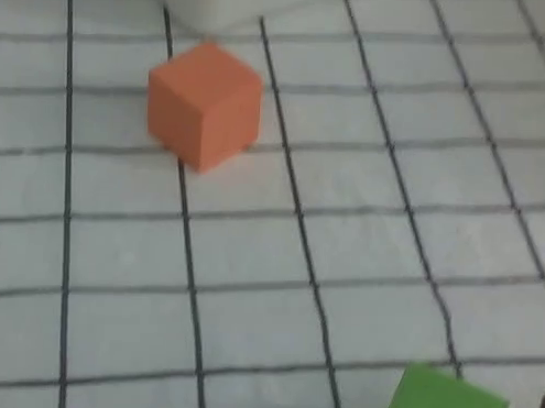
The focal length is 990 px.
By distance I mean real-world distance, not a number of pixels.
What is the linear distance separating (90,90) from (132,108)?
0.89 inches

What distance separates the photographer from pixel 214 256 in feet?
1.30

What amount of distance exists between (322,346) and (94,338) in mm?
84

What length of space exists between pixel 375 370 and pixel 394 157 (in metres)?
0.12

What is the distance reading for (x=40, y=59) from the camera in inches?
18.53

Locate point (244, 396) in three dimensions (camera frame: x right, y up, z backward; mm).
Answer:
(-10, -68, -351)

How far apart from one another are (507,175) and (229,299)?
148 millimetres

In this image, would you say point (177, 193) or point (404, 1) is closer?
point (177, 193)

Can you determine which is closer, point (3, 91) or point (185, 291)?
point (185, 291)

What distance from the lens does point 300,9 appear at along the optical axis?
524mm

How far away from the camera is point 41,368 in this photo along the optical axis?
1.144 feet

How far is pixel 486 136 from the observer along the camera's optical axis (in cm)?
46.6

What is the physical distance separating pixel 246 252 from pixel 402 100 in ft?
0.42

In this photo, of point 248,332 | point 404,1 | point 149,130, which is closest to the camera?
point 248,332

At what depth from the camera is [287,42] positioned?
1.646ft

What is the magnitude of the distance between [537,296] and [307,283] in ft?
0.30

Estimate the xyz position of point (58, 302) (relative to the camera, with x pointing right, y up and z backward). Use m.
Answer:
(-0.080, -0.037, -0.370)

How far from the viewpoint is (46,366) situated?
1.147 feet

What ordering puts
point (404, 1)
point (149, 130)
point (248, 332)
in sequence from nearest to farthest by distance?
1. point (248, 332)
2. point (149, 130)
3. point (404, 1)

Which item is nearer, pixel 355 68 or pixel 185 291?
pixel 185 291

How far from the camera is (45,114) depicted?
443 mm

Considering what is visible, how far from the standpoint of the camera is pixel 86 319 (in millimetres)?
367

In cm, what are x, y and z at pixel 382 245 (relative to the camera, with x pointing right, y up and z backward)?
(4.5, -1.7, -41.0)
